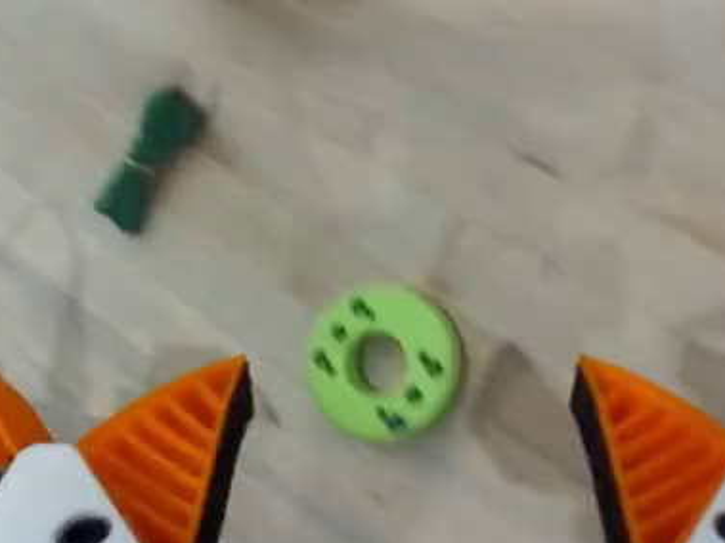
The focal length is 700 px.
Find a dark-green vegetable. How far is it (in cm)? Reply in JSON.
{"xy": [146, 157], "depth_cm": 44.1}
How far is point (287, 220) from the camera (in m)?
0.43
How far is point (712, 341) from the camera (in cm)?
34.0
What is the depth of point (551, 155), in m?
0.37
